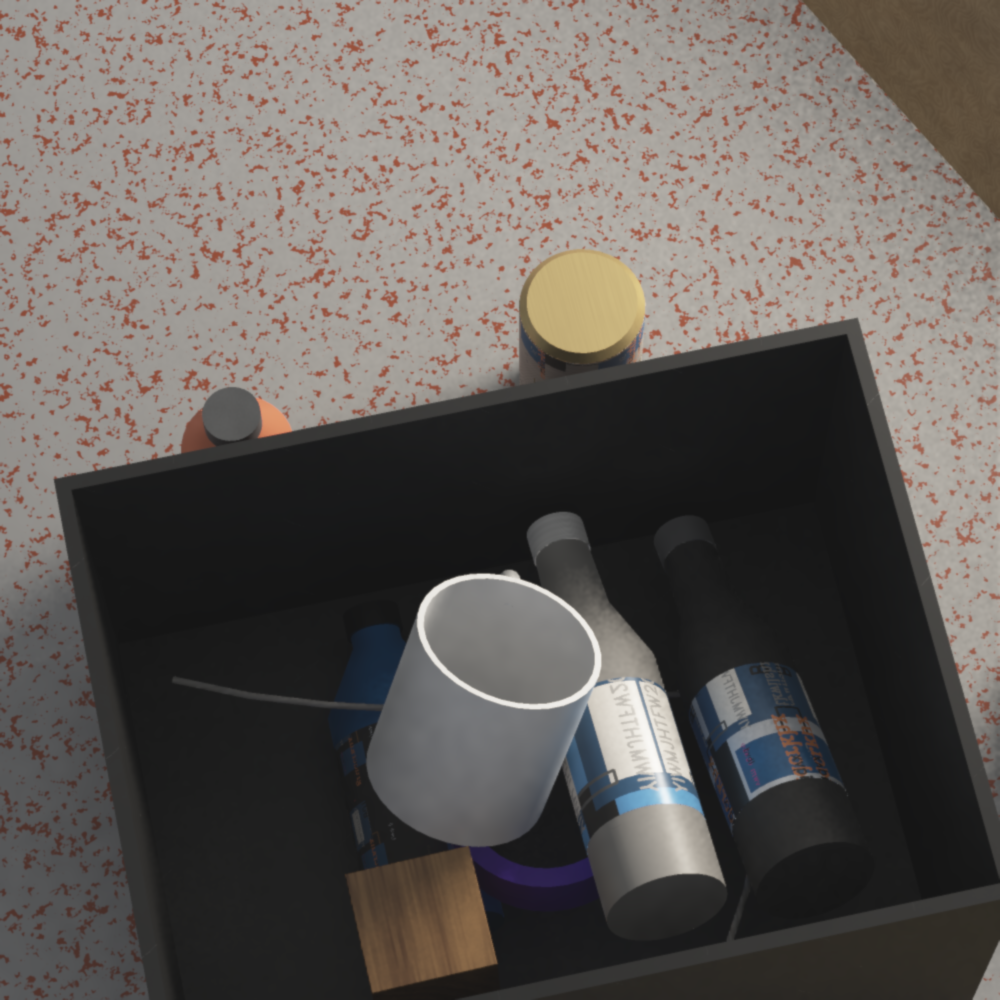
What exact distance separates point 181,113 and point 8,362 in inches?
7.12

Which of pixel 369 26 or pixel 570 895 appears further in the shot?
pixel 369 26

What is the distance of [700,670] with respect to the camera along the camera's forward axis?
180.8cm

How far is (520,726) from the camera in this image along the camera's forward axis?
1702 millimetres

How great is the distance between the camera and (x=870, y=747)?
190.9cm

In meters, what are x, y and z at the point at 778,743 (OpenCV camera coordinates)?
(0.137, 0.119, 1.765)

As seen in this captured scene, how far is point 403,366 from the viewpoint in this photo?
1998mm

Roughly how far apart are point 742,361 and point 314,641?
12.25 inches

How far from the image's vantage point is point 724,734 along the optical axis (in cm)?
178.1

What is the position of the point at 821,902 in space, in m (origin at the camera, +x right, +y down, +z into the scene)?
(0.157, 0.197, 1.761)

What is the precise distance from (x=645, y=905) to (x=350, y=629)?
255 mm

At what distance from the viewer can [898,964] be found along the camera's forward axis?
1727 mm

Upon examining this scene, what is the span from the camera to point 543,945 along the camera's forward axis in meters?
1.87

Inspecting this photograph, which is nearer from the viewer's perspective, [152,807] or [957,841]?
[957,841]

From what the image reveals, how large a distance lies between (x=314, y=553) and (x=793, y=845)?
31.2 cm

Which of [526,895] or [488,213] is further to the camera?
[488,213]

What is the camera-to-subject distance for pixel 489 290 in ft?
6.61
